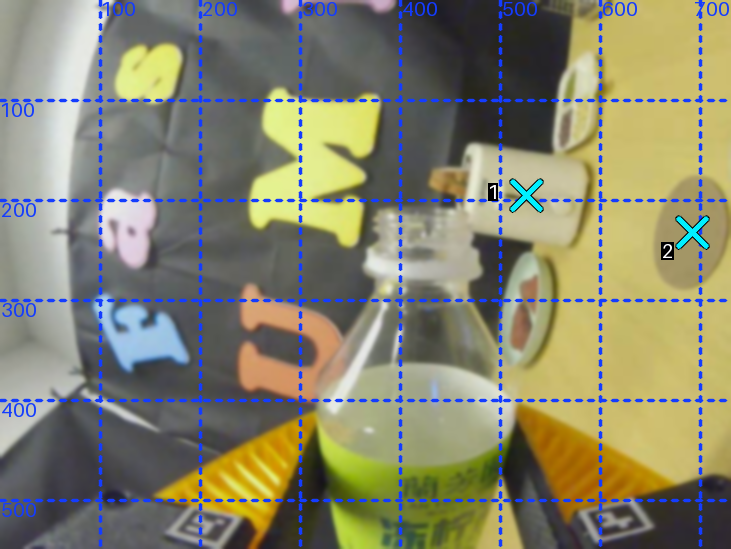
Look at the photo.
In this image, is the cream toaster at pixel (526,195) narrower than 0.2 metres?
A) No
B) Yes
B)
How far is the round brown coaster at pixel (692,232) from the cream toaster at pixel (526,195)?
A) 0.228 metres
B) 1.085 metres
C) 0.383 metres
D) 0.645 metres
A)
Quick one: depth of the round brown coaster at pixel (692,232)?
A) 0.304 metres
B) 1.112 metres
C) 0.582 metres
A)
